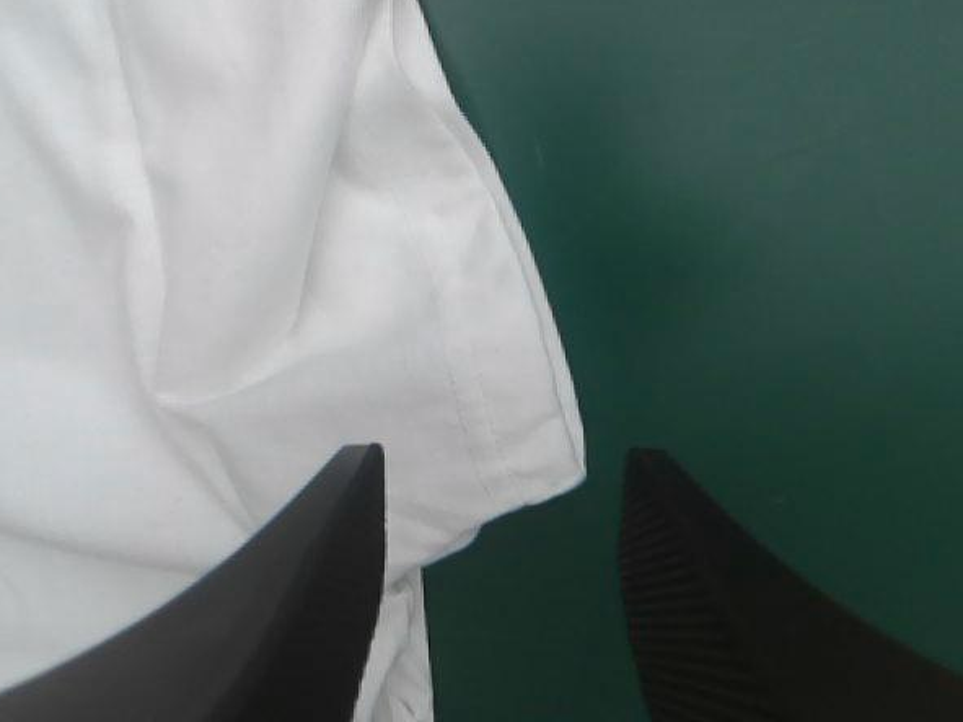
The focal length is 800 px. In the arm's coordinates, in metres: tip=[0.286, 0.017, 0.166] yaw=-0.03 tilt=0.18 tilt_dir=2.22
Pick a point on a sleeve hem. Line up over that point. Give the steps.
Sleeve hem: pixel (512, 362)
Where the gripper would land: (530, 376)
Error right in the picture ≈ -0.004 m
Error up in the picture ≈ 0.003 m
Picture right, in the arm's axes = (cos(yaw), sin(yaw)) = (cos(-0.03), sin(-0.03)) = (1.000, -0.030)
Picture up, in the arm's axes = (-sin(yaw), cos(yaw)) = (0.030, 1.000)
Move = error right × picture right + error up × picture up = -0.004 × (1.000, -0.030) + 0.003 × (0.030, 1.000) = (-0.004, 0.003) m
Goal = tip + move = (0.286, 0.017) + (-0.004, 0.003) = (0.282, 0.020) m
Distance to move = √((-0.004)² + 0.003²) = 0.005 m
Lined up before moving (within 0.02 m)? 0.005 < 0.02, so yes
